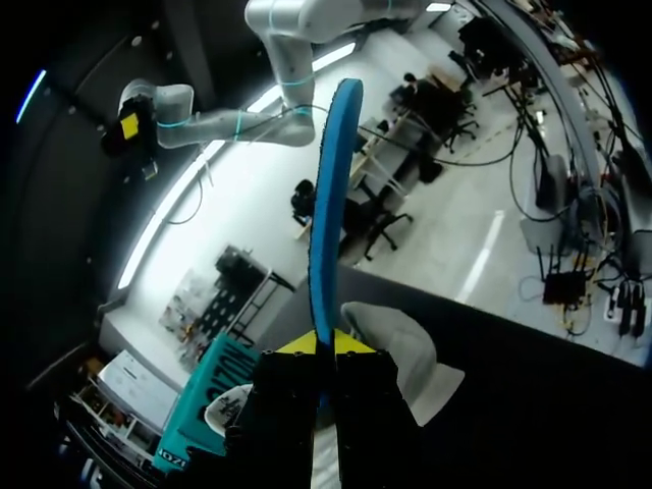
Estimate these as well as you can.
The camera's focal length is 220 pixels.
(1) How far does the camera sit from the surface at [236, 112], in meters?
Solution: Around 0.480 m
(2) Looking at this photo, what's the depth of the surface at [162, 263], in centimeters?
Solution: Around 262.8 cm
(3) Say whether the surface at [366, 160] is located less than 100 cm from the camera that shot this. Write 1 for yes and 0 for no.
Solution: 0
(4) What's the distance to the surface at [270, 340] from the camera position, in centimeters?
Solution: Around 65.7 cm
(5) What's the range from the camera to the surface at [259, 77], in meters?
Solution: Around 2.462 m
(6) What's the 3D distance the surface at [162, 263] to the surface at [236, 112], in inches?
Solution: Around 126.1 in
